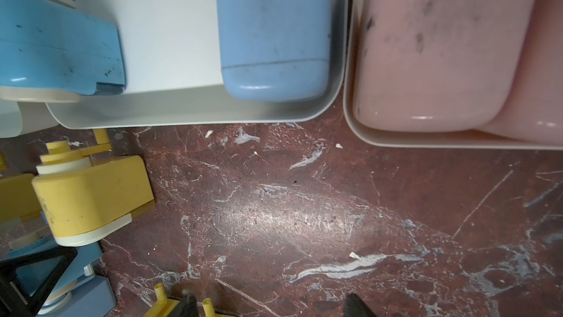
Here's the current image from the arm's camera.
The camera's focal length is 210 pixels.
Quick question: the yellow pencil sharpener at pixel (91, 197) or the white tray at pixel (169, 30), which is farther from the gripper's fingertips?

white tray

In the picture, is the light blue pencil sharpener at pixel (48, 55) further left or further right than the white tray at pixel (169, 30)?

left

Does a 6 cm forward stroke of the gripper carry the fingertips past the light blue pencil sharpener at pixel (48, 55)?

No.

